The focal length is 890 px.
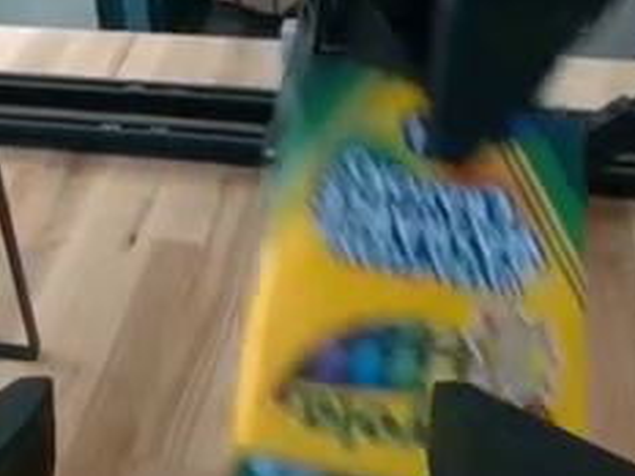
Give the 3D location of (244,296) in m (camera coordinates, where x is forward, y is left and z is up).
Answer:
(0.544, 0.046, -0.036)

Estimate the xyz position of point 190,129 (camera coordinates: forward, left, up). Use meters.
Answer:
(0.664, 0.097, 0.081)

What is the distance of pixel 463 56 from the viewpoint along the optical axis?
0.216 m

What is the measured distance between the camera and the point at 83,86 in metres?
0.696

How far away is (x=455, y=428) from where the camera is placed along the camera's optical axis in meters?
0.099

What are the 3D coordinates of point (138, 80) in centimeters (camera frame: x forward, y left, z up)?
(71.0, 14.7, 12.7)

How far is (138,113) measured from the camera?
0.682 m

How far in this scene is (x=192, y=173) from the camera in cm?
64.2

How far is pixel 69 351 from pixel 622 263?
0.340 metres

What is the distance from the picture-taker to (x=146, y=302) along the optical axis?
0.537 metres

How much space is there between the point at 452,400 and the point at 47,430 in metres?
0.045

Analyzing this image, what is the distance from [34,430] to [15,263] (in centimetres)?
37.8

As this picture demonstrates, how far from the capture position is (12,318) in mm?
521

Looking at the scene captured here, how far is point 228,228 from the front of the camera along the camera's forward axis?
1.955 ft

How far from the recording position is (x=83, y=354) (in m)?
0.502

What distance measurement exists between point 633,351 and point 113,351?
0.958ft
